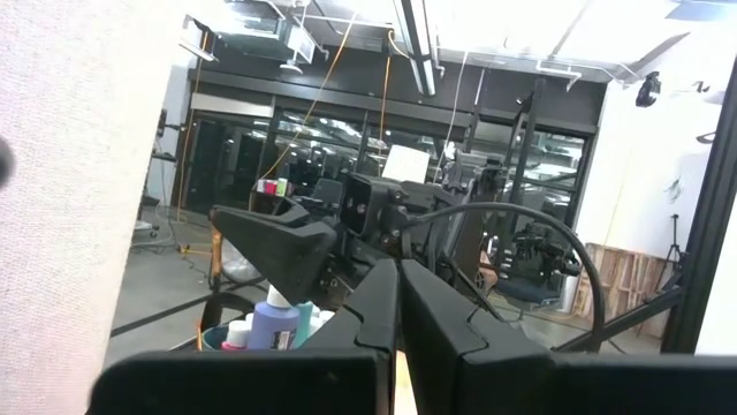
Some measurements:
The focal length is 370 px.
depth reading for the spot at pixel <537, 293> (cm) = 273
depth reading for the spot at pixel <364, 319> (cm) = 7
depth reading for the spot at pixel <204, 45> (cm) = 466
depth reading for the spot at pixel <333, 168> (cm) = 454
depth reading for the spot at pixel <660, 269> (cm) = 356
depth reading for the spot at pixel <165, 278> (cm) = 316
3D distance between the spot at pixel <660, 269> and the spot at pixel <165, 278> (cm) = 457
